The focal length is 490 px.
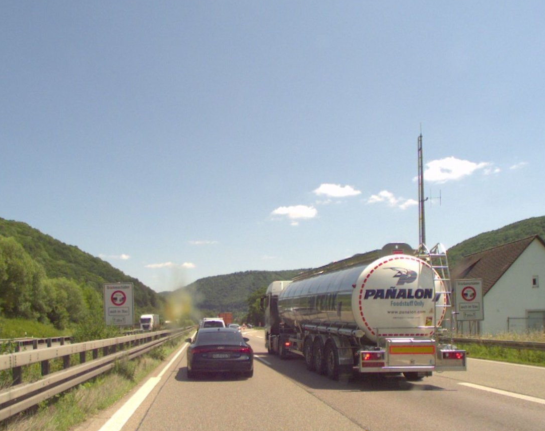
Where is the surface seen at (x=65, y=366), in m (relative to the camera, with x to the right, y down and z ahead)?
(-4.18, 2.93, 9.03)

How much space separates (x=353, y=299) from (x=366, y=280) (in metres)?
0.62

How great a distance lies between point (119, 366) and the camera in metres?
11.3

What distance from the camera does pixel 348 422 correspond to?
7140mm

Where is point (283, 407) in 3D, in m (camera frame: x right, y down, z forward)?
(0.19, 3.36, 8.39)

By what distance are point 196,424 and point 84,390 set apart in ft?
8.52

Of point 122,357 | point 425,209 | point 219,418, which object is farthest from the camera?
point 425,209

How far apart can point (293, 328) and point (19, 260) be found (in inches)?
2106

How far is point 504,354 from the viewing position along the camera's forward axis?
19.5 metres

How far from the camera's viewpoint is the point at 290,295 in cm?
1960

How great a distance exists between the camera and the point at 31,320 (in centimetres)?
6667

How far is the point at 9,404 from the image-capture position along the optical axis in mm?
5279

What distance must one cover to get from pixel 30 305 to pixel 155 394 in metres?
63.5

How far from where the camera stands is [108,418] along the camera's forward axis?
7.18 metres

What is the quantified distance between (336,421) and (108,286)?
1716cm

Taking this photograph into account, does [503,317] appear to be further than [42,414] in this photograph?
Yes

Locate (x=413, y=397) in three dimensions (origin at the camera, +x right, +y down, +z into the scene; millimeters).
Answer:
(2804, 3634, 9861)

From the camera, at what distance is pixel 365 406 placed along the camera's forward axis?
867 centimetres

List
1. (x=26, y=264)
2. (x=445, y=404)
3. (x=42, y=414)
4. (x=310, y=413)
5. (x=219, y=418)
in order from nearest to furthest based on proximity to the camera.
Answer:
(x=42, y=414), (x=219, y=418), (x=310, y=413), (x=445, y=404), (x=26, y=264)

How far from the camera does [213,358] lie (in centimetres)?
1210

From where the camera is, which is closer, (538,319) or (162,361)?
(162,361)

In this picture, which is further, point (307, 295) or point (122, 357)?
point (307, 295)

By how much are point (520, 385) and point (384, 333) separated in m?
3.47
